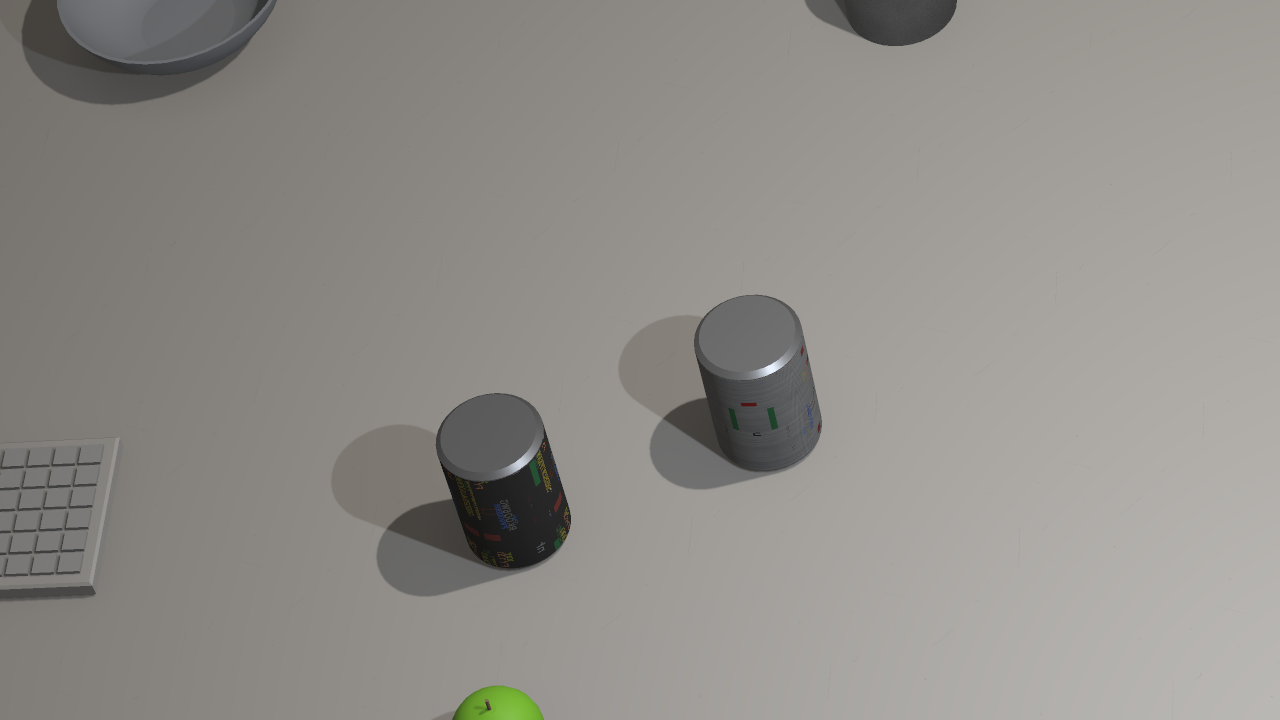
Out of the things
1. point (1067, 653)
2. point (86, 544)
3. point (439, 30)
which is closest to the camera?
point (1067, 653)

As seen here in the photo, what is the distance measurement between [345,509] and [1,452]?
0.263 m

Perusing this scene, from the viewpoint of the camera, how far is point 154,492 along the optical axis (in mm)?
2849

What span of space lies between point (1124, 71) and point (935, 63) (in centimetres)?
14.1

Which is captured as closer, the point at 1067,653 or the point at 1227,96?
the point at 1067,653

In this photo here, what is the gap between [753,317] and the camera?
2712 mm

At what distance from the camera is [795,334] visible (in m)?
2.698

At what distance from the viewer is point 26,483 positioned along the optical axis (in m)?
2.852

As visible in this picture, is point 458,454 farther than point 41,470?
No

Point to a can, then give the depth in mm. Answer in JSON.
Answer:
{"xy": [503, 480], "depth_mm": 2671}

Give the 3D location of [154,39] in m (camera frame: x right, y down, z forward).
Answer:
(-0.379, -0.250, 3.127)

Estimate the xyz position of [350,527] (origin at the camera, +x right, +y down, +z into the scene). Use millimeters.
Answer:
(-202, 117, 2799)

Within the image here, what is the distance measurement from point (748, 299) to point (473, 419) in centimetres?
20.4

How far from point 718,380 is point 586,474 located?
0.148 metres

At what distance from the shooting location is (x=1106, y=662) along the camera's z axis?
103.29 inches

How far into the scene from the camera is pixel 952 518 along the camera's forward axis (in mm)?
2717

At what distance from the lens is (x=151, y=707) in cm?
273.2

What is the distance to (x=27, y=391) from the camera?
2.928 metres
